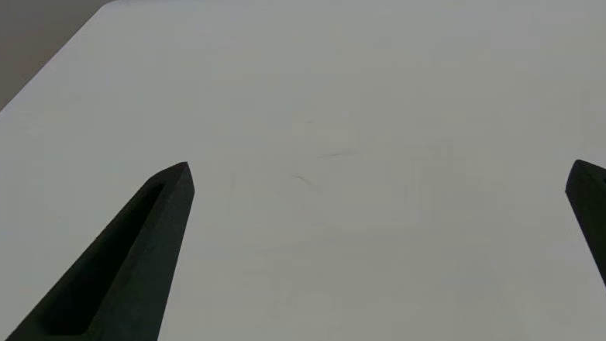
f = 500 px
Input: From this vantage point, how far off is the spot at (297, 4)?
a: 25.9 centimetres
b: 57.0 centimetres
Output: b
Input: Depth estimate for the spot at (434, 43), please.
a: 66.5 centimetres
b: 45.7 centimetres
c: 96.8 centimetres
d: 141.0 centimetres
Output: b
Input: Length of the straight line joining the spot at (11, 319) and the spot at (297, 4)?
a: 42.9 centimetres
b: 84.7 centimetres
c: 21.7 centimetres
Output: a
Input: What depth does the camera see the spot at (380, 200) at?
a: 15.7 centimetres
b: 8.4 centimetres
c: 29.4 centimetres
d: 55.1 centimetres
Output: c
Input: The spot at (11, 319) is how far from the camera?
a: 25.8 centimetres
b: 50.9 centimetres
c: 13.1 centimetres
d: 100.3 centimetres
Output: a
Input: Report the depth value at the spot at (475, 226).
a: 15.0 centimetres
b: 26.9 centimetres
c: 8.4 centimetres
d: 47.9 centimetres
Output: b
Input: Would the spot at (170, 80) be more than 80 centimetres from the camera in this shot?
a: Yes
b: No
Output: b
